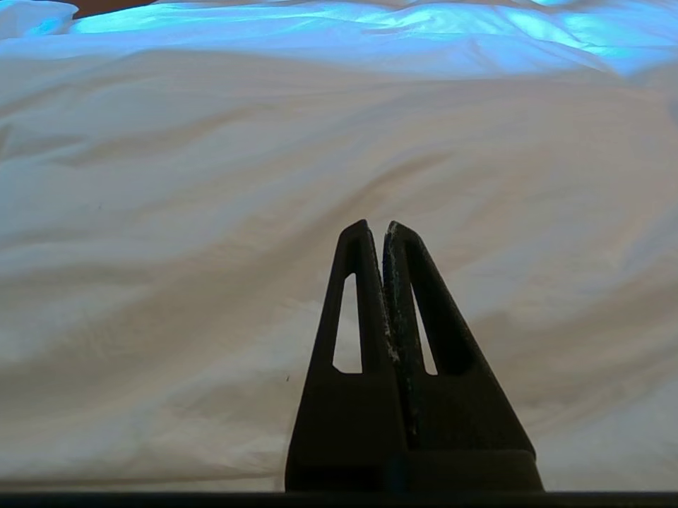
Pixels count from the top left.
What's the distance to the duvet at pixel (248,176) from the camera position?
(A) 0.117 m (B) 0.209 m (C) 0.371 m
(C)
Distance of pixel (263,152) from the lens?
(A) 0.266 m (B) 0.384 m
(B)
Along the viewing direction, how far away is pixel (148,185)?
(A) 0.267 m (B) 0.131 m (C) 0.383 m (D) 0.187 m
(C)
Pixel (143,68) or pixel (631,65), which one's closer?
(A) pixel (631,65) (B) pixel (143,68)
(B)
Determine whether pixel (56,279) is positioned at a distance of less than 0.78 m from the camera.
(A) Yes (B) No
(A)
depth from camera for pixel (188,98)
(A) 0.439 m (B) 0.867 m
(A)
